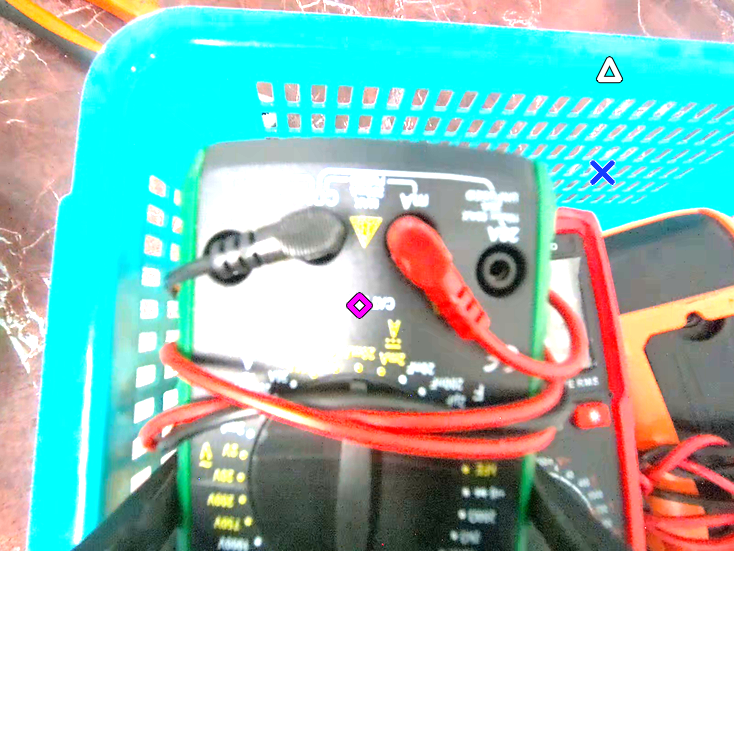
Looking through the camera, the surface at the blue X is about 19.5 cm away.
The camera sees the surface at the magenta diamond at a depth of 6.6 cm.
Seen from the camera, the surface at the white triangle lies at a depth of 12.8 cm.
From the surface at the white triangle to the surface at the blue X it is 8.4 cm.
